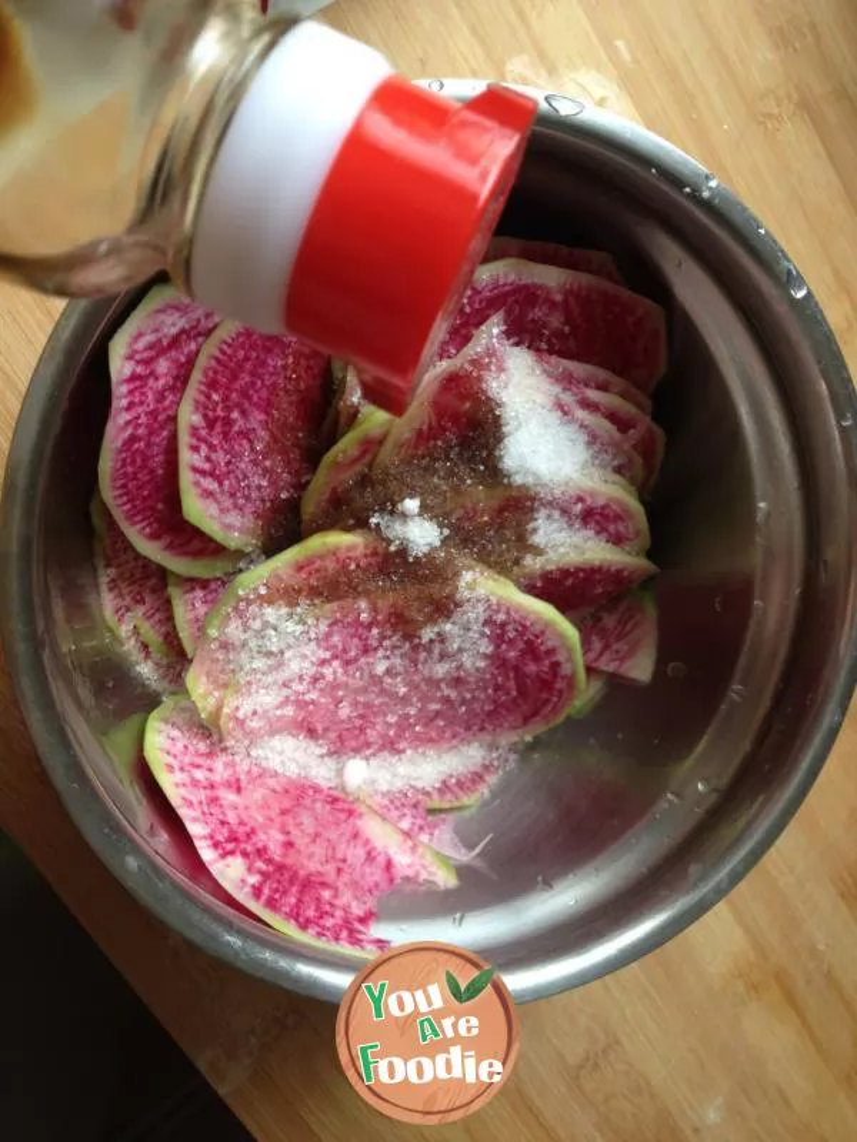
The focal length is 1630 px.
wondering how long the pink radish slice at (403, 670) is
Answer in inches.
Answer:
Approximately 3.4 in
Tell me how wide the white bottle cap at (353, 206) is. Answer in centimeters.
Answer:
Approximately 4.2 cm
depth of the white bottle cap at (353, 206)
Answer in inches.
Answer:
Approximately 9.5 in
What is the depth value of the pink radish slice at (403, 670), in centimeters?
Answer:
Approximately 35.8 cm
